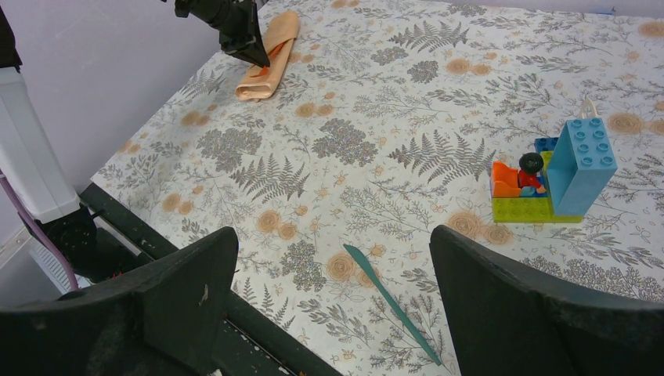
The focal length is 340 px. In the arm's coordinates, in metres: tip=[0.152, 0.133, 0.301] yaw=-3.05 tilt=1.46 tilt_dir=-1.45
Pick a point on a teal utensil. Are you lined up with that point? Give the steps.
Teal utensil: at (358, 256)
Spot straight below the gripper: (410, 343)
Error right in the picture ≈ -0.057 m
Error up in the picture ≈ 0.114 m
Picture right, in the arm's axes = (cos(yaw), sin(yaw)) = (cos(-3.05), sin(-3.05)) = (-0.996, -0.091)
Picture up, in the arm's axes = (-sin(yaw), cos(yaw)) = (0.091, -0.996)
Move = error right · picture right + error up · picture up = -0.057 · (-0.996, -0.091) + 0.114 · (0.091, -0.996) = (0.067, -0.108) m
Goal = tip + move = (0.152, 0.133) + (0.067, -0.108) = (0.219, 0.025) m
Length of the move = √(0.067² + (-0.108)²) = 0.127 m
Lined up (within 0.02 m)? 0.127 ≥ 0.02, so no
